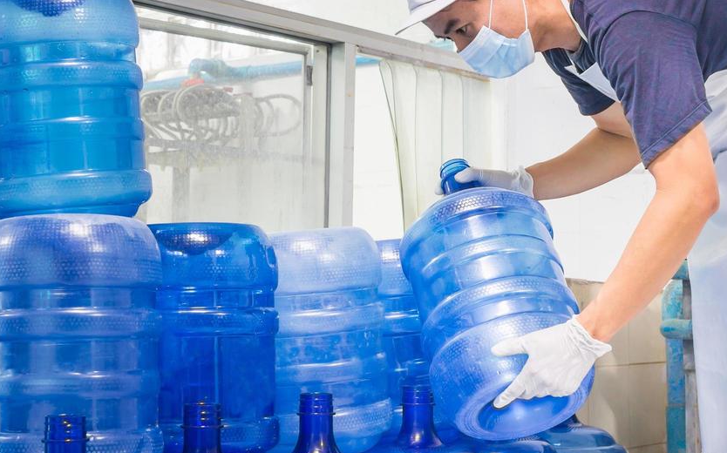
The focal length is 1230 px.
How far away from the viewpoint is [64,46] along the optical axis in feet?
7.30

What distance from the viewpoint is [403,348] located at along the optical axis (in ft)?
8.41

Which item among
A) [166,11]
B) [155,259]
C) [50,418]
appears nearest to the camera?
[50,418]

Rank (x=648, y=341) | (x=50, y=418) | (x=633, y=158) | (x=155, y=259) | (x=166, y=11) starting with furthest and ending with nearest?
(x=648, y=341) → (x=166, y=11) → (x=633, y=158) → (x=155, y=259) → (x=50, y=418)

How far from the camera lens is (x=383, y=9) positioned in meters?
3.96

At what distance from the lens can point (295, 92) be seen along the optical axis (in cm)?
353

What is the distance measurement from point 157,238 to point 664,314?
5.72 feet

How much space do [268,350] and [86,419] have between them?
1.42 ft

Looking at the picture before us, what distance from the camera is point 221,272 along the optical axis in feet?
6.96

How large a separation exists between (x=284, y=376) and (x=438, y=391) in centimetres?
29

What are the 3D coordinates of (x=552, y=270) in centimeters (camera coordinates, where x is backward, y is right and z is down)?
(-238, 36, 8)

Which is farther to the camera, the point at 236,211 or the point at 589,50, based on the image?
the point at 236,211

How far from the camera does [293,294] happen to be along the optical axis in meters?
2.35

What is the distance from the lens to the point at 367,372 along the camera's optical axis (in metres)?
2.36

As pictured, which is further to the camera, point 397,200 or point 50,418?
point 397,200

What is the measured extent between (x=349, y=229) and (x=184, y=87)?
0.93 m

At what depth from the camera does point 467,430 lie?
2134mm

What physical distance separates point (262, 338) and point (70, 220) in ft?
1.40

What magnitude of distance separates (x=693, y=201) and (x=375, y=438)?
0.82 meters

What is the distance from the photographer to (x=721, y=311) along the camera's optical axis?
7.10 ft

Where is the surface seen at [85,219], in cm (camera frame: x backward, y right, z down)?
(-192, -44, -1)

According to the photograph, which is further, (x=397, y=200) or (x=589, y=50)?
(x=397, y=200)

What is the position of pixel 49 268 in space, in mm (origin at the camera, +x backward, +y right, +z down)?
(-1860, -476, 64)
